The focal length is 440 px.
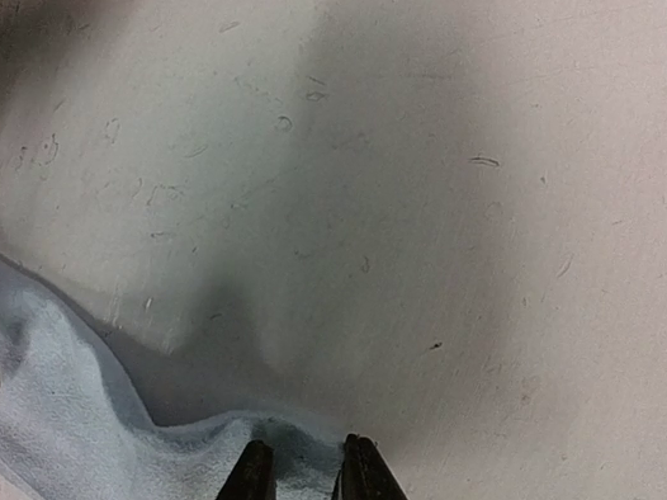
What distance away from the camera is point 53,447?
0.099 m

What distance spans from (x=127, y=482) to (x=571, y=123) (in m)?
0.149

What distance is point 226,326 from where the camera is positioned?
0.099 metres

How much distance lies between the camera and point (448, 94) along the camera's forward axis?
9.7 cm

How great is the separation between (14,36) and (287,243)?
0.112m

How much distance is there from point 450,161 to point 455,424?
6.2 centimetres

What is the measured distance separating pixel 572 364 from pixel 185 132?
0.365 ft

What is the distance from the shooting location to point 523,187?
0.315ft

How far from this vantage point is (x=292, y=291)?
98mm

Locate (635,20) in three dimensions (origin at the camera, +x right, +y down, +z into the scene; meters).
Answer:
(0.090, -0.066, 0.095)

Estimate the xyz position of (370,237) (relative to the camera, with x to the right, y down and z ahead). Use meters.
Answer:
(0.008, -0.003, 0.097)

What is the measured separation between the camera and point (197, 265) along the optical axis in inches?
3.89

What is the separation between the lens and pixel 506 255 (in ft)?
0.316

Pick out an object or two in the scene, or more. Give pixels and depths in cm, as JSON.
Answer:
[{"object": "cloth", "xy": [51, 405], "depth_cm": 9.9}]

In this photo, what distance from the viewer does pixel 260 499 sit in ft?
0.235
